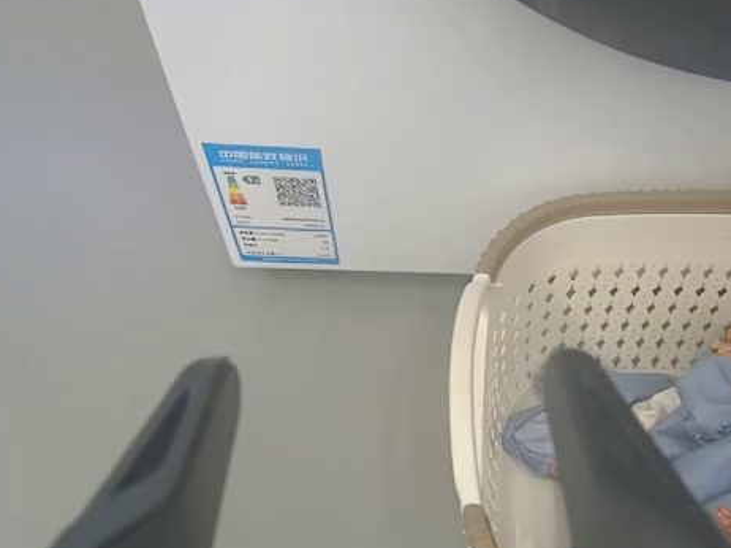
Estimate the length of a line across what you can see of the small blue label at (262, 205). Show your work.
Real span ~ 7.0 cm
Edges: (217, 205), (331, 205)
Span in pixels = 331 - 217 = 114 px
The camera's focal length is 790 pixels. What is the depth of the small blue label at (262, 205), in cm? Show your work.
Depth = focal length * real span / span in pixels = 790 * 7.0 / 114 = 48.5 cm
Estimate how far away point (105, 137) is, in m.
0.618
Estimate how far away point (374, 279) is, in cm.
54.1
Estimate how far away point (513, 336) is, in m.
0.436
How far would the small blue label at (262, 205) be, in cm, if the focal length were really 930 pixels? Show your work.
Depth = focal length * real span / span in pixels = 930 * 7.0 / 114 = 57.1 cm
